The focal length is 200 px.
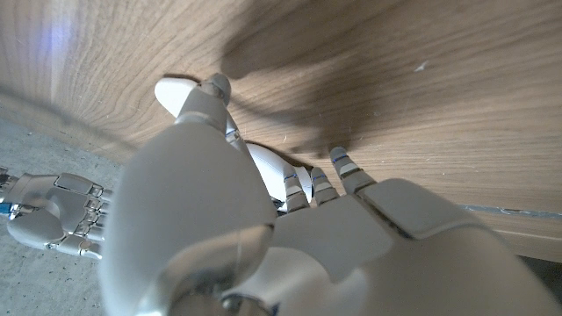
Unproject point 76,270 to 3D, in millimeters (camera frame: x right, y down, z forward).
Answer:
(-657, 325, 643)

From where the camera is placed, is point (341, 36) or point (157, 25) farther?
point (157, 25)

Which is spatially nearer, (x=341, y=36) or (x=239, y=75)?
(x=341, y=36)

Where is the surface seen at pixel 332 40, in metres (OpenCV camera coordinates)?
(0.028, -0.056, 0.097)

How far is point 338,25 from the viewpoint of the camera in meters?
0.09

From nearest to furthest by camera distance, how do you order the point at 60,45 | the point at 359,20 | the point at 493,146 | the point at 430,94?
the point at 359,20, the point at 430,94, the point at 493,146, the point at 60,45

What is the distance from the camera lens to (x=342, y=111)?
139mm

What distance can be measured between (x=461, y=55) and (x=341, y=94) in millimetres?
56

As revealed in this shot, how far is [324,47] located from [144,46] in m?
0.13

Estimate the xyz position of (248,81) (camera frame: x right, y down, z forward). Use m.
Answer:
(-0.020, -0.053, 0.138)

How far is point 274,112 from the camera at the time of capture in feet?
0.53

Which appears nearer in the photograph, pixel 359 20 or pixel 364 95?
pixel 359 20

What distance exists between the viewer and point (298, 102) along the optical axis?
143 millimetres

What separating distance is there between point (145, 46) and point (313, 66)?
11.9 centimetres

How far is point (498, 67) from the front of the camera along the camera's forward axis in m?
0.09

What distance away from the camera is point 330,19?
89mm

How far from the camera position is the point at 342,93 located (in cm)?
12.4

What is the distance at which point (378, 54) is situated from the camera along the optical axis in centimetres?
9.7

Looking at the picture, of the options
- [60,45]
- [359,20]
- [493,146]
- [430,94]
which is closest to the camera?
[359,20]

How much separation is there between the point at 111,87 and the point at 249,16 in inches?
7.80

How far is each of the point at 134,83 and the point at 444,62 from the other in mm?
237

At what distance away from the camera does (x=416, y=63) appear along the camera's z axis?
3.74 inches
